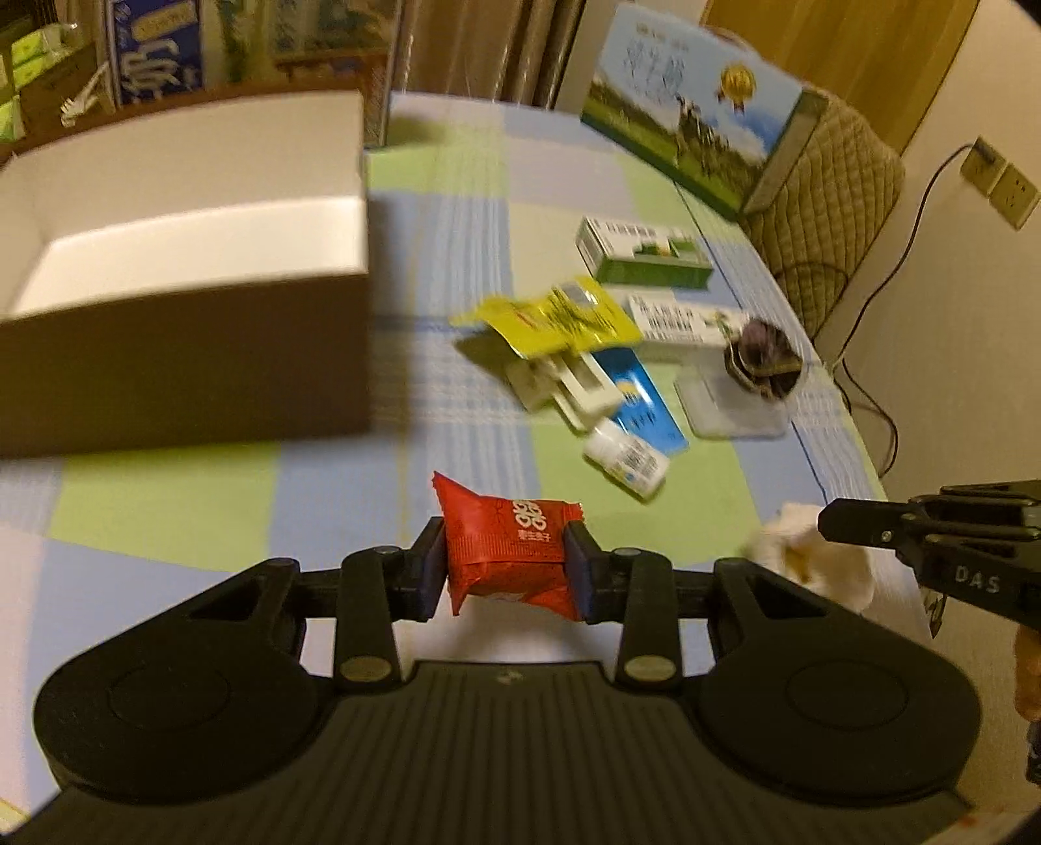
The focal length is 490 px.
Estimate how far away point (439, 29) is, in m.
1.135
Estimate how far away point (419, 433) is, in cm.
27.8
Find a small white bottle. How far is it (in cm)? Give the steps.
Position in the image: (626, 455)
Edges: (591, 433), (660, 481)
Span in the image = √((660 - 591)² + (481 - 433)²) = 84 px
Real span ≈ 4.9 cm
Depth = focal length × real span / span in the image = 490 × 4.9 / 84 = 28.6 cm
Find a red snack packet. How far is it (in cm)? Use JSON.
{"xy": [504, 544], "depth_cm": 13.4}
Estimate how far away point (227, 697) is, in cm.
4.9
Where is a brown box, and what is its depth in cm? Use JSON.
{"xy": [186, 253], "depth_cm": 31.7}
